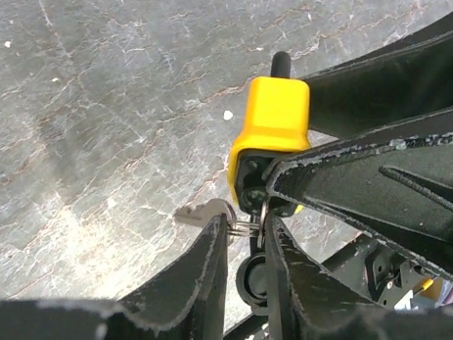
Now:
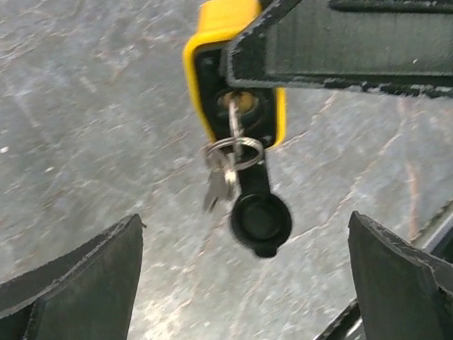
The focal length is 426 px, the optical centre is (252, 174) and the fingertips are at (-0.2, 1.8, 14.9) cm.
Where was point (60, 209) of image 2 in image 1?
[58, 127]
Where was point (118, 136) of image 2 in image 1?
[136, 60]
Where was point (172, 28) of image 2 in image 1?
out of view
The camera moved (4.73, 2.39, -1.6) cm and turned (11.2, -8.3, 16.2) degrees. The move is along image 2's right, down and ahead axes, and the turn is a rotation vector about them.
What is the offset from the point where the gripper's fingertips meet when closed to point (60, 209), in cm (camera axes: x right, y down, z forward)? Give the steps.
Same point in image 1: (58, 127)
Lens distortion: small
Without the rotation = (58, 127) rotated by (-11.2, 8.3, -16.2) degrees = (133, 255)
Parallax in x = 133 - 60 = 73 px
Pixels from centre = 133 - 252 = -119 px
Depth = (focal length * move right - pixels from centre * move ahead) / parallax = (426 * 4.73 - (-119) * (-1.6)) / 73 = (2014.98 - 190.4) / 73 = 1824.58 / 73 = 25.0 cm
Right of the camera = (x - centre x) * depth / focal length = (60 - 252) * 25.0 / 426 = -11.3 cm
Down from the camera = (y - centre y) * depth / focal length = (209 - 174) * 25.0 / 426 = 2.1 cm
Offset = (right, down, depth) - fingertips = (-11.3, 2.1, 25.0) - (-0.2, 1.8, 14.9) = (-11.1, 0.3, 10.1) cm
Between the fingers? no
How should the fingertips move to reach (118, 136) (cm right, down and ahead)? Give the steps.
Same point in image 1: (136, 60)
Lens distortion: small
Without the rotation = (136, 60) rotated by (-11.2, 8.3, -16.2) degrees = (188, 173)
Parallax in x = 188 - 118 = 70 px
Pixels from centre = 188 - 252 = -64 px
Depth = (focal length * move right - pixels from centre * move ahead) / parallax = (426 * 4.73 - (-64) * (-1.6)) / 70 = (2014.98 - 102.4) / 70 = 1912.58 / 70 = 27.3 cm
Right of the camera = (x - centre x) * depth / focal length = (118 - 252) * 27.3 / 426 = -8.6 cm
Down from the camera = (y - centre y) * depth / focal length = (136 - 174) * 27.3 / 426 = -2.4 cm
Offset = (right, down, depth) - fingertips = (-8.6, -2.4, 27.3) - (-0.2, 1.8, 14.9) = (-8.4, -4.2, 12.4) cm
Between the fingers? no
